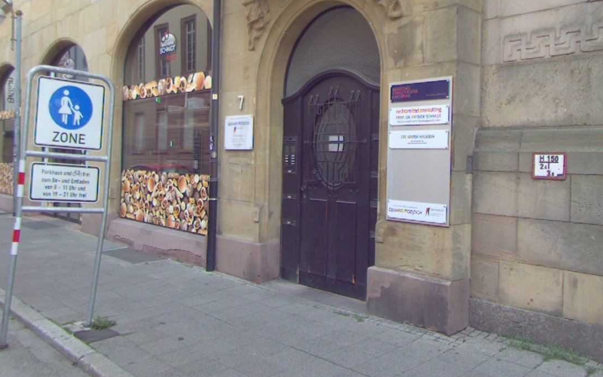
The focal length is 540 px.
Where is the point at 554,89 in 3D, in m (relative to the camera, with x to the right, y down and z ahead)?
(1.96, -0.74, 4.30)

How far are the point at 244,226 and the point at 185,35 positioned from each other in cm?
553

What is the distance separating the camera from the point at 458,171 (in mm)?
4596

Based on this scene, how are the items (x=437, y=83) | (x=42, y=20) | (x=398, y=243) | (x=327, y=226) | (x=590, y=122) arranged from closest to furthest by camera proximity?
(x=590, y=122) → (x=437, y=83) → (x=398, y=243) → (x=327, y=226) → (x=42, y=20)

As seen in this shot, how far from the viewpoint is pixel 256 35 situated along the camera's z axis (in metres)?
6.33

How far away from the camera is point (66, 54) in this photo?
11032 millimetres

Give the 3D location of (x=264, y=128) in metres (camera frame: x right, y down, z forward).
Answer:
(-0.44, -0.68, 6.35)

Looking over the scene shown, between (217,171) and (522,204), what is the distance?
12.4 ft

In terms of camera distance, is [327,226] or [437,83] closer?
[437,83]

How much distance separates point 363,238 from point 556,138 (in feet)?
6.49

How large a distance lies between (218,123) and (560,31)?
4.01 m

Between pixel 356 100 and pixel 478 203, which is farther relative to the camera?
pixel 356 100

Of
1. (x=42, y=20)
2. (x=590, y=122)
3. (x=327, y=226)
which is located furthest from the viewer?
(x=42, y=20)

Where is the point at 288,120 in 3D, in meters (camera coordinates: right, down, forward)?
(-0.16, -0.76, 6.32)

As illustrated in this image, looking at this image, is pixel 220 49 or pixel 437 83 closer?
pixel 437 83

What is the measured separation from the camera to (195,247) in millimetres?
7249

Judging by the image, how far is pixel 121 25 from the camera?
28.9 feet

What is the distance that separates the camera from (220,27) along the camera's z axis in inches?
267

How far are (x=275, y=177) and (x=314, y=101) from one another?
1029mm

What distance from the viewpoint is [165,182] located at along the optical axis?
27.1 ft

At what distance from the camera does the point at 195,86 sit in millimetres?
7658

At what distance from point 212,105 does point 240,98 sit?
51 cm

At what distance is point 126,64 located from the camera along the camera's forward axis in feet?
30.6
